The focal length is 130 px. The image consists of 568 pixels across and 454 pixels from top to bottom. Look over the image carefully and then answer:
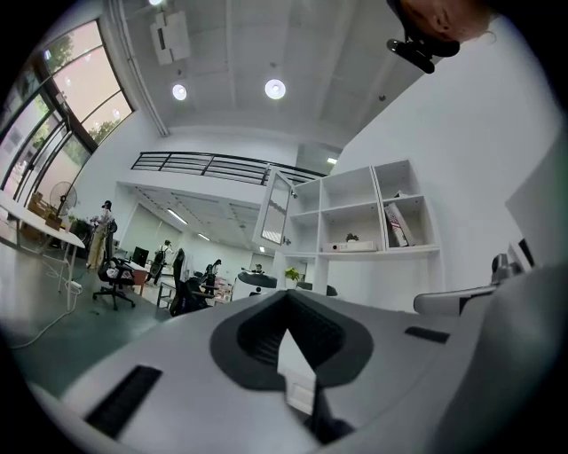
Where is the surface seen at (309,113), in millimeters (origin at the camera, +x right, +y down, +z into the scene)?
(773, -3609, 3535)

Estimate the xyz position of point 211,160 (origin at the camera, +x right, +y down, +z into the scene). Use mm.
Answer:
(-1930, -1716, 3068)

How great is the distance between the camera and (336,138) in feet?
12.369

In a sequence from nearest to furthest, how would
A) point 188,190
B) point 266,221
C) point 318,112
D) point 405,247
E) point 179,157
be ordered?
point 405,247, point 266,221, point 188,190, point 179,157, point 318,112

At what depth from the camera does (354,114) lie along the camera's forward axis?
322.3 centimetres

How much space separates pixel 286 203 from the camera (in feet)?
3.682

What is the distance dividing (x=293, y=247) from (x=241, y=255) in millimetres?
5609

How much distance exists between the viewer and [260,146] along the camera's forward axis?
3.607 meters

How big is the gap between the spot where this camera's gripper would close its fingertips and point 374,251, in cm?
74.0

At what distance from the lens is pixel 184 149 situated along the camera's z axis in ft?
10.647

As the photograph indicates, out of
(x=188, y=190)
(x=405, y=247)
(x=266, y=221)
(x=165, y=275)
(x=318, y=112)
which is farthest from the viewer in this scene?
(x=165, y=275)

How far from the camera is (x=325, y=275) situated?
36.43 inches

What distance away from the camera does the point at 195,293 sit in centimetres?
116.7

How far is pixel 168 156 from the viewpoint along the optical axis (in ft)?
9.841

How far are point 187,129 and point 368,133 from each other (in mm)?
5406

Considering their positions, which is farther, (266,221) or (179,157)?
(179,157)

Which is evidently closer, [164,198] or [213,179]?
[213,179]

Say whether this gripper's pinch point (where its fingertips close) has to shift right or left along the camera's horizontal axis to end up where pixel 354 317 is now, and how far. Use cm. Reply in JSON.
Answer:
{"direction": "right", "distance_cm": 3.1}

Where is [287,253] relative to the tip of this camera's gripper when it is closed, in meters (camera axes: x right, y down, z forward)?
(0.007, 0.152, 0.892)

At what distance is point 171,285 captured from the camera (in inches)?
75.25

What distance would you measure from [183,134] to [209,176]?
2935mm

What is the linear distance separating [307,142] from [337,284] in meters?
3.996

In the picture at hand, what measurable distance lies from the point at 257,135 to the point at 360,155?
3.365m

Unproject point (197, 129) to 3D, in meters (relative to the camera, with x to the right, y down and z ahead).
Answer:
(-3.007, -3.309, 3.529)

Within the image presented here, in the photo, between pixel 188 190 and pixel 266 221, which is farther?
pixel 188 190

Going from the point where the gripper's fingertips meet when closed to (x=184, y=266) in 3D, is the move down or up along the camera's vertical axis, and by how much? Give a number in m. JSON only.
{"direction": "down", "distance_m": 0.436}

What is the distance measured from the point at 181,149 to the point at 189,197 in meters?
1.711
